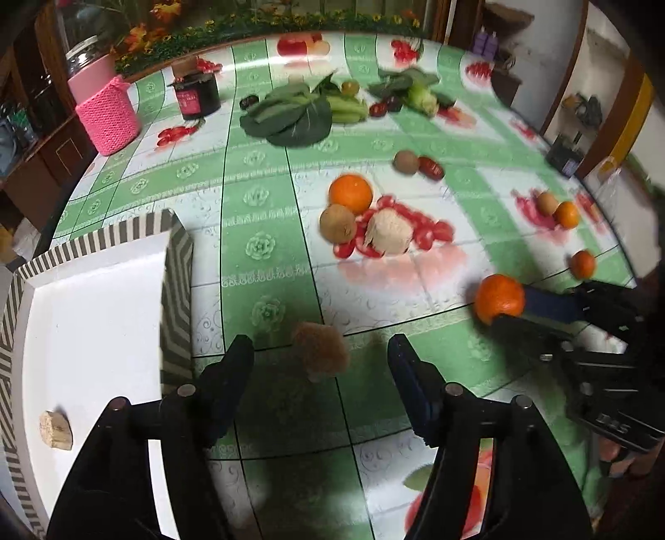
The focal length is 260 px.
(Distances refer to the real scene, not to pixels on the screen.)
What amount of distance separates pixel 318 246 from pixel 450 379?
118 millimetres

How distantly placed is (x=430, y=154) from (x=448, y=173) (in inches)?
1.23

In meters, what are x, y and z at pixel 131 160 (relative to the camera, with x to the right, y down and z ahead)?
(-0.235, -0.140, 0.232)

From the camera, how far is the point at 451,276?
159 millimetres

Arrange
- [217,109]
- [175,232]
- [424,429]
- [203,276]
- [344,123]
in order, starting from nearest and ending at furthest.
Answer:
[424,429] < [175,232] < [203,276] < [344,123] < [217,109]

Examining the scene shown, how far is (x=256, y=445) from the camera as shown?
0.108m

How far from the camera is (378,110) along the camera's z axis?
0.824 ft

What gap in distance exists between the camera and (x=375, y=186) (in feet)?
0.649

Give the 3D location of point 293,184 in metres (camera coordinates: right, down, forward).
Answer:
(-0.022, -0.071, 0.197)

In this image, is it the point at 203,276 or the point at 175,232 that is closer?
the point at 175,232

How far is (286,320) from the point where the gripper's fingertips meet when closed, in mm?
24

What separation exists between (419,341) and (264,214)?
0.136m

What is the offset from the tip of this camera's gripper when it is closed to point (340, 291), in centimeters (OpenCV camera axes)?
(1.2, -2.3, 2.2)

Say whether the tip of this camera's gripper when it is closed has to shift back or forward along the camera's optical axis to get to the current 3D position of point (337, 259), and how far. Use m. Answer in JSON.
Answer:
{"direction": "forward", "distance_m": 0.033}

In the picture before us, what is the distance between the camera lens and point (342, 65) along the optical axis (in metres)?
0.340

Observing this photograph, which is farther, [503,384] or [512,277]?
[512,277]

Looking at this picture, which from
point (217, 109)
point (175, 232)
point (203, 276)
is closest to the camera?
point (175, 232)

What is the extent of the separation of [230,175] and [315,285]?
0.130 m

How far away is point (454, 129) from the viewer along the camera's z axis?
0.266 m

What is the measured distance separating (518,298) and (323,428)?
130 millimetres

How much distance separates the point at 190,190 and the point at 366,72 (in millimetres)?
373

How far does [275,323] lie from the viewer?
0.467ft

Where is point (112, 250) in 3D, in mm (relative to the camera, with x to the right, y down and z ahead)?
(-154, -16, 143)

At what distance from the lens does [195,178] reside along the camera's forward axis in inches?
8.00

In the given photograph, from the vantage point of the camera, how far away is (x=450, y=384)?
73mm

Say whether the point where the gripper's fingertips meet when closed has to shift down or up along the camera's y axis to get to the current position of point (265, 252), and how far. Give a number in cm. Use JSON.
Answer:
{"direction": "up", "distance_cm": 4.8}

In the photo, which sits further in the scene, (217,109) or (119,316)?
(217,109)
